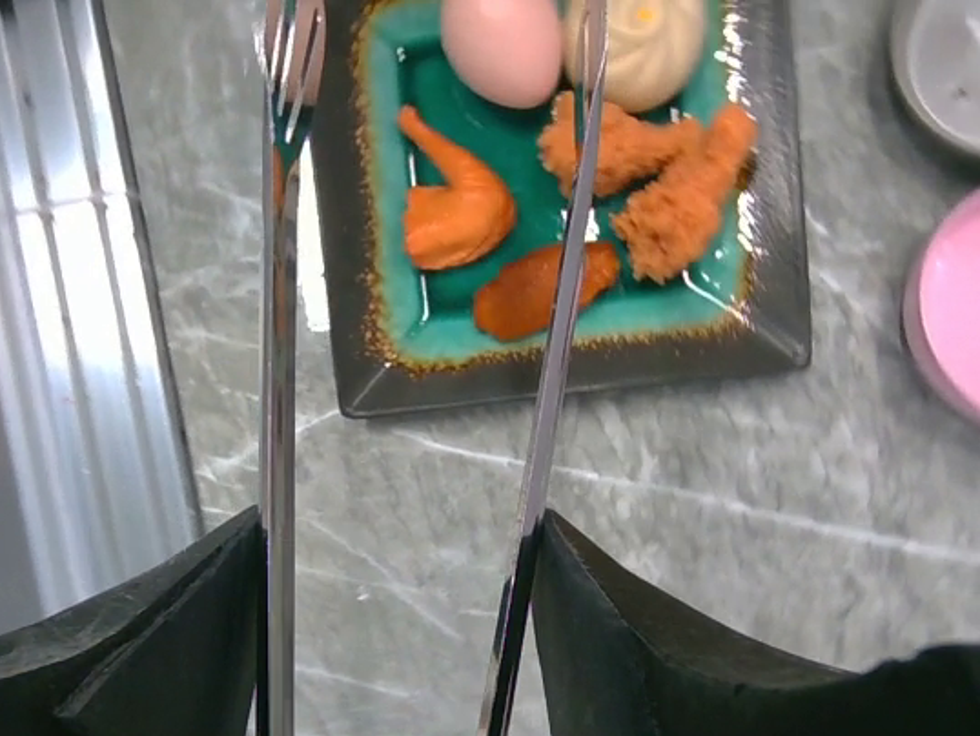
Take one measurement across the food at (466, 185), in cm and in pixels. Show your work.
True size ≈ 4.2 cm
Opposite edges: (411, 189), (503, 183)
Size in pixels = √((503 − 411)² + (189 − 183)²) = 92 px
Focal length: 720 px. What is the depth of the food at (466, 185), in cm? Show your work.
Distance = focal length × true size / size in pixels = 720 × 4.2 / 92 = 32.9 cm
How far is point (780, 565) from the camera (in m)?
0.333
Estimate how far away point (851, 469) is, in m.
0.326
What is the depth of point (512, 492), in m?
0.344
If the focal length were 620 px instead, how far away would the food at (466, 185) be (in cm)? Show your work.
Distance = focal length × true size / size in pixels = 620 × 4.2 / 92 = 28.3 cm
